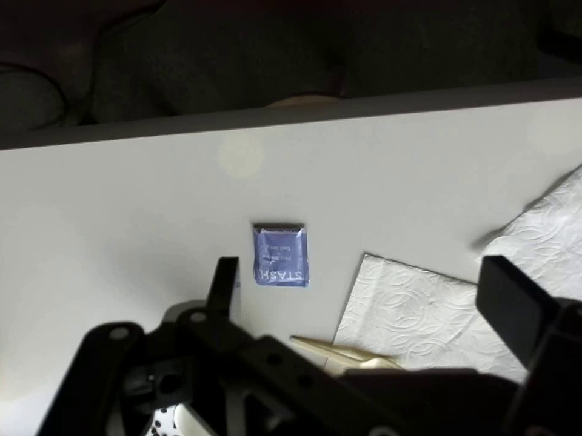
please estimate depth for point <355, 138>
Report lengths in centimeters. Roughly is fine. I'd say 43 cm.
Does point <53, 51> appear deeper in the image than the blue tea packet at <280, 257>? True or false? True.
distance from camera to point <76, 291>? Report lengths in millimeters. Point <76, 291> sits about 579 mm away.
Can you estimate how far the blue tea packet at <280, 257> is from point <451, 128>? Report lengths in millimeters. About 221 mm apart.
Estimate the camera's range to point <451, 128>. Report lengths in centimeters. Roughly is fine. Depth: 41 cm.
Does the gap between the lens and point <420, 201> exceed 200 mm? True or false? True.
